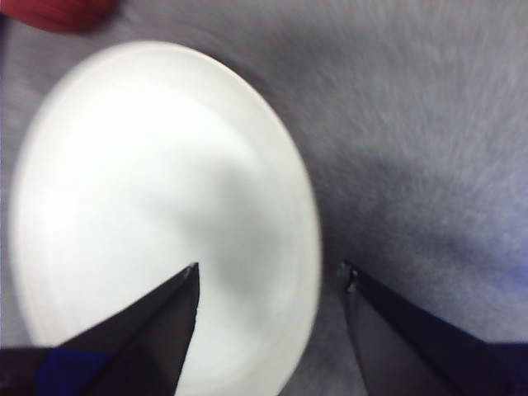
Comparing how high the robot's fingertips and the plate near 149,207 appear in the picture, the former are lower.
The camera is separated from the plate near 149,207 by 21.3 cm.
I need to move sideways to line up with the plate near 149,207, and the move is 6.8 cm to the left.
